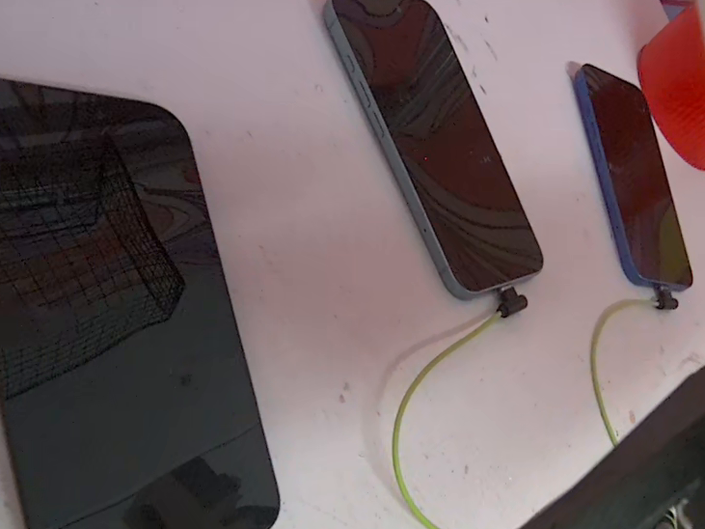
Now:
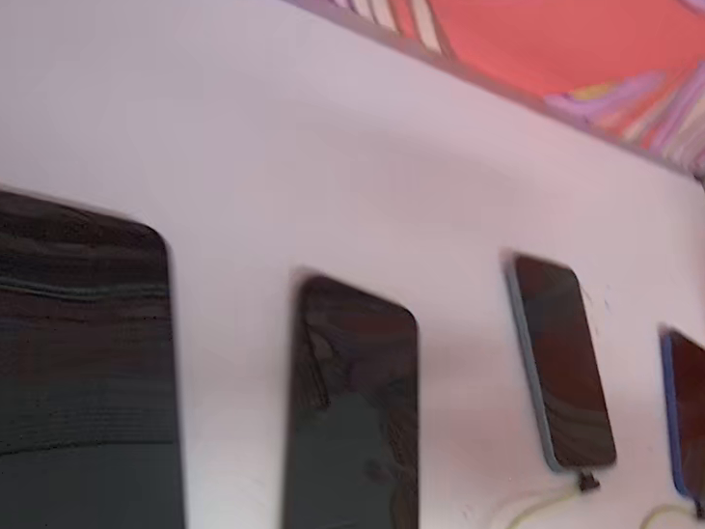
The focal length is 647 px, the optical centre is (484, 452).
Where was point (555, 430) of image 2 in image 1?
[452, 241]
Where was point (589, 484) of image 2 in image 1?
[513, 303]
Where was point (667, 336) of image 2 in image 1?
[582, 77]
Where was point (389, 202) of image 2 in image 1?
out of view
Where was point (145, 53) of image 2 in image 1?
out of view
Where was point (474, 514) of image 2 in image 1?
[355, 391]
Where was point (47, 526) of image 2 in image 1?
out of view
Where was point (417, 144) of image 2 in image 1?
out of view
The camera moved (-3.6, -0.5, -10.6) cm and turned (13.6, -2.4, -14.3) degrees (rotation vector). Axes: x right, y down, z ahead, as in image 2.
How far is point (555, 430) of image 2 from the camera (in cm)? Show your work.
Match in image 1: (452, 241)
Lens distortion: small, but non-square pixels can throw off triangulation
Depth ~ 42.6 cm
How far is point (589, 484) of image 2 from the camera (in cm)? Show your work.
Match in image 1: (513, 303)
Lens distortion: small, but non-square pixels can throw off triangulation
Depth ~ 43.9 cm
